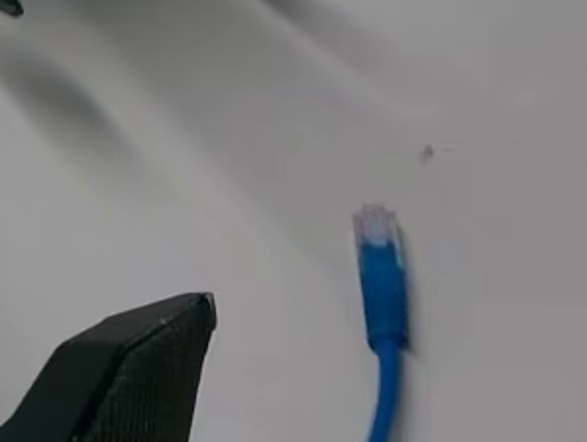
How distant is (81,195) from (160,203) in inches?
0.92

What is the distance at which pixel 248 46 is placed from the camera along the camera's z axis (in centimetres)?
26.5

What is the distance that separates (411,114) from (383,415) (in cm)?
10.2

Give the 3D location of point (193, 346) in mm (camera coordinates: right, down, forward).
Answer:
(-12, 16, 99)

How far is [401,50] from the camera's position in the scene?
255 millimetres

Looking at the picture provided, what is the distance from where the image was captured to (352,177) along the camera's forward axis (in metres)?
0.22

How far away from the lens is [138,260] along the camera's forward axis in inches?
8.39

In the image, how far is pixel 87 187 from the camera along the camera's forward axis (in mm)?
233

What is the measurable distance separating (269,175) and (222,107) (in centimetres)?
3.4

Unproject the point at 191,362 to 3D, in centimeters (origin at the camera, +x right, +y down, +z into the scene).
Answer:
(-1.2, 1.8, 9.8)

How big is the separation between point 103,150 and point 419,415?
0.13m

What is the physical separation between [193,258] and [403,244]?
0.06m

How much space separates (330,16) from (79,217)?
0.359ft

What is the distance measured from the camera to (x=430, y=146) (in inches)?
8.89

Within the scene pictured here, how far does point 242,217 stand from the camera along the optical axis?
0.716ft

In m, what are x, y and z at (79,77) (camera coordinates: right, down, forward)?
(-0.068, -0.046, 0.264)

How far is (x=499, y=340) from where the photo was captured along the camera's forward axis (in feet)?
0.60

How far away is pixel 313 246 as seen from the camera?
0.683 feet
